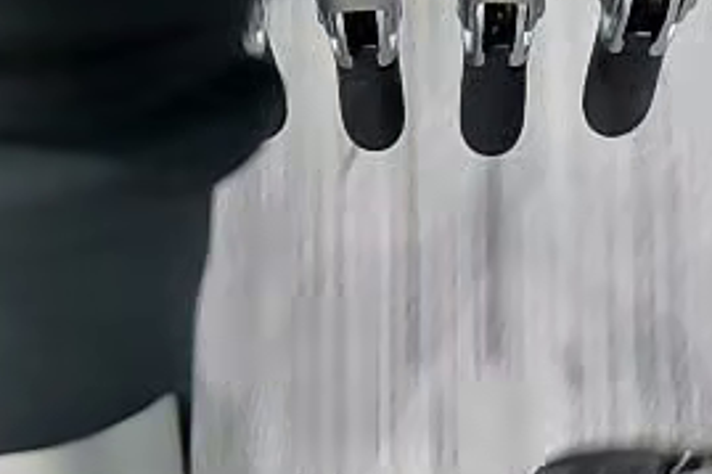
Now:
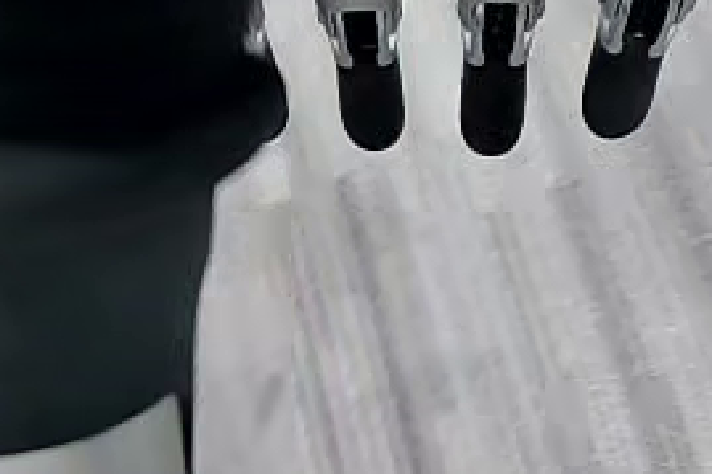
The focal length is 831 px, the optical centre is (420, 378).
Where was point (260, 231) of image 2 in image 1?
out of view
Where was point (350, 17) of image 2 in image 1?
on the gripper
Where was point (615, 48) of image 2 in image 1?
on the gripper
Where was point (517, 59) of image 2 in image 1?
on the gripper
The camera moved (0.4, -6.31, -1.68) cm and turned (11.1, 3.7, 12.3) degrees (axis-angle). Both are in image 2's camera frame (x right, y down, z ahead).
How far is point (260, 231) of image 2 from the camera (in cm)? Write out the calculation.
Match in image 1: out of view, so can't triangulate
Depth by eye ≈ 74.4 cm
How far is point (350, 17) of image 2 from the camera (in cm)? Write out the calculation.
Match in image 1: it moves with the camera, so can't triangulate
Depth by eye ≈ 12.8 cm
